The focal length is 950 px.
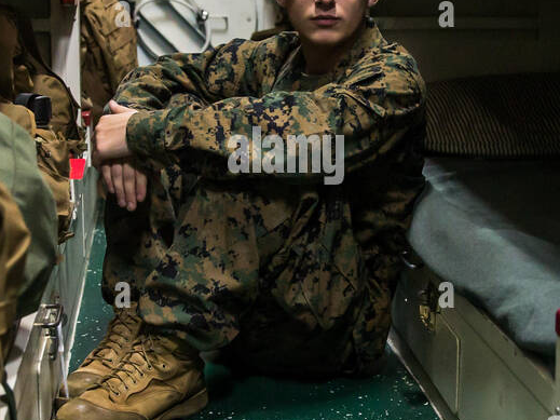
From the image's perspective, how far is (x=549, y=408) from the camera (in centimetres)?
134

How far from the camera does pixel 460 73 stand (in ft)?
8.61

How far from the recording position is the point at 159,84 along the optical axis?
2.02 m

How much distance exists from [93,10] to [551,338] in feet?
7.24

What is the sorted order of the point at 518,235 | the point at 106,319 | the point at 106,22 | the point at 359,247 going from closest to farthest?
the point at 518,235 → the point at 359,247 → the point at 106,319 → the point at 106,22

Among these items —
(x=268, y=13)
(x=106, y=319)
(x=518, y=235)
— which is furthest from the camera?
(x=268, y=13)

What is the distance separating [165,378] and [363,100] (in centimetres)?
63

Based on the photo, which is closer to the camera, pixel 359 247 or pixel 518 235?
pixel 518 235

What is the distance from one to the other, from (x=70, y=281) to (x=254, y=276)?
0.63 meters

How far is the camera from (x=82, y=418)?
1673mm

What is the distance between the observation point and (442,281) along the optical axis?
1.80m

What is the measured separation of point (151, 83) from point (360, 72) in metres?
0.47

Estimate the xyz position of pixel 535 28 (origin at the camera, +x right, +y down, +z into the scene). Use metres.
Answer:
(0.70, -0.50, 2.62)

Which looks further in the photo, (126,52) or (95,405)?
(126,52)

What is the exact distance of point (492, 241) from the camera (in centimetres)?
164

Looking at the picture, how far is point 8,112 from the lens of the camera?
1499 millimetres

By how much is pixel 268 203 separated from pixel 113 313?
73cm

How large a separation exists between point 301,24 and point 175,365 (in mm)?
731

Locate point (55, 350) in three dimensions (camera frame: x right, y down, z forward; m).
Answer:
(-0.41, 0.25, 1.73)

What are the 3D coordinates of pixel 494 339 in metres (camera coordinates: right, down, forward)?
(0.35, 0.21, 1.56)

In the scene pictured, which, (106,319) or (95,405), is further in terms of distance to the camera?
(106,319)

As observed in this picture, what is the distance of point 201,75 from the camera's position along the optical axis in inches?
84.1

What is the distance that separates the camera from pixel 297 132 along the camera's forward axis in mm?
1727
